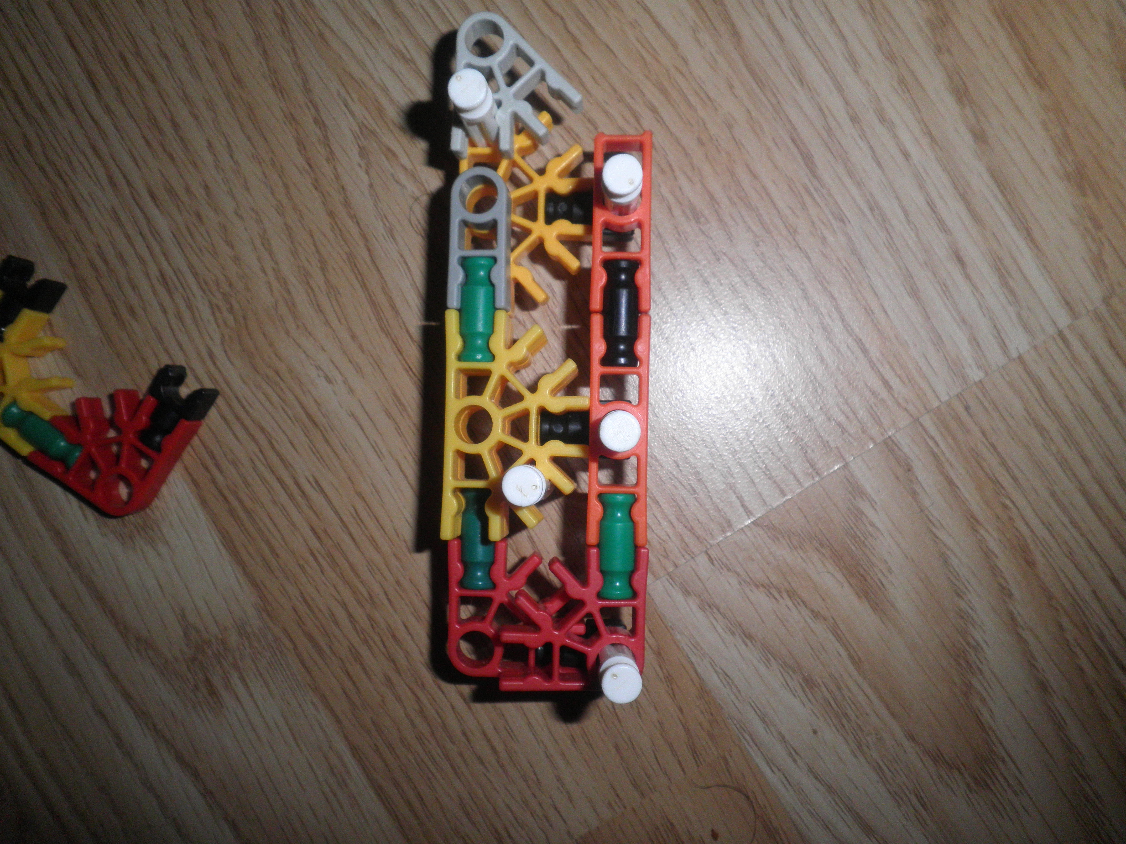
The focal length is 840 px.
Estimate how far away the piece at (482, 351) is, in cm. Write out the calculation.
Endpoints: (512, 25), (503, 690)
Physical size ≈ 11.3 cm
Size in pixels = √((512 − 503)² + (690 − 25)²) = 665 px
Distance from the camera = focal length × physical size / size in pixels = 840 × 11.3 / 665 = 14.3 cm
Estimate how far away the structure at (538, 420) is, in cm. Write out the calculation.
Endpoints: (512, 26), (503, 690)
Physical size ≈ 11.3 cm
Size in pixels = √((512 − 503)² + (690 − 26)²) = 664 px
Distance from the camera = focal length × physical size / size in pixels = 840 × 11.3 / 664 = 14.3 cm
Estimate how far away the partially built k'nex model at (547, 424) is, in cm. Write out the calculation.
Endpoints: (504, 21), (504, 689)
Physical size ≈ 11.4 cm
Size in pixels = 689 − 21 = 668 px
Distance from the camera = focal length × physical size / size in pixels = 840 × 11.4 / 668 = 14.3 cm
